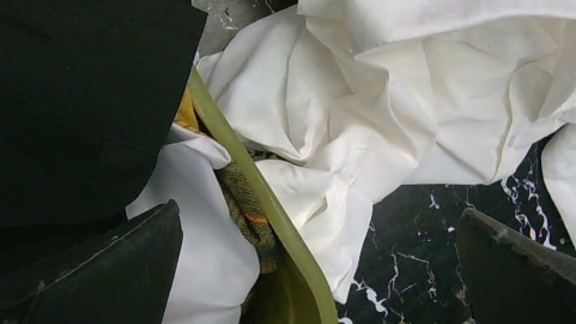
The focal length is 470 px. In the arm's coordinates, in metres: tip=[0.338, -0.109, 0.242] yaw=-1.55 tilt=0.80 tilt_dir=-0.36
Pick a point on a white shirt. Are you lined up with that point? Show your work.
White shirt: at (462, 59)
Going straight down, the gripper lands at: (272, 183)
Gap right in the picture ≈ 0.191 m
Gap up in the picture ≈ 0.063 m
Picture right, in the arm's axes = (cos(yaw), sin(yaw)) = (cos(-1.55), sin(-1.55)) = (0.021, -1.000)
Picture up, in the arm's axes = (-sin(yaw), cos(yaw)) = (1.000, 0.021)
Move = gap right × picture right + gap up × picture up = 0.191 × (0.021, -1.000) + 0.063 × (1.000, 0.021) = (0.067, -0.190) m
New position = tip + move = (0.338, -0.109) + (0.067, -0.190) = (0.405, -0.299) m
Length of the move = √(0.067² + (-0.190)²) = 0.201 m
Lined up (within 0.02 m)? 0.201 ≥ 0.02, so no
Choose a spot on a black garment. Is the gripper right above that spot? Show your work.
Black garment: at (56, 70)
Going straight down, the gripper lands at: (272, 183)
Gap right in the picture ≈ -0.076 m
Gap up in the picture ≈ 0.046 m
Picture right, in the arm's axes = (cos(yaw), sin(yaw)) = (cos(-1.55), sin(-1.55)) = (0.021, -1.000)
Picture up, in the arm's axes = (-sin(yaw), cos(yaw)) = (1.000, 0.021)
Move = gap right × picture right + gap up × picture up = -0.076 × (0.021, -1.000) + 0.046 × (1.000, 0.021) = (0.044, 0.077) m
New position = tip + move = (0.338, -0.109) + (0.044, 0.077) = (0.382, -0.032) m
Length of the move = √(0.044² + 0.077²) = 0.089 m
Lined up (within 0.02 m)? 0.089 ≥ 0.02, so no
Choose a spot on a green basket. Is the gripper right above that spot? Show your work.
Green basket: at (296, 322)
Going straight down, the gripper lands at: (272, 183)
Gap right in the picture ≈ 0.022 m
Gap up in the picture ≈ -0.084 m
Picture right, in the arm's axes = (cos(yaw), sin(yaw)) = (cos(-1.55), sin(-1.55)) = (0.021, -1.000)
Picture up, in the arm's axes = (-sin(yaw), cos(yaw)) = (1.000, 0.021)
Move = gap right × picture right + gap up × picture up = 0.022 × (0.021, -1.000) + (-0.084) × (1.000, 0.021) = (-0.084, -0.024) m
New position = tip + move = (0.338, -0.109) + (-0.084, -0.024) = (0.254, -0.133) m
Length of the move = √((-0.084)² + (-0.024)²) = 0.087 m
Lined up (within 0.02 m)? 0.087 ≥ 0.02, so no
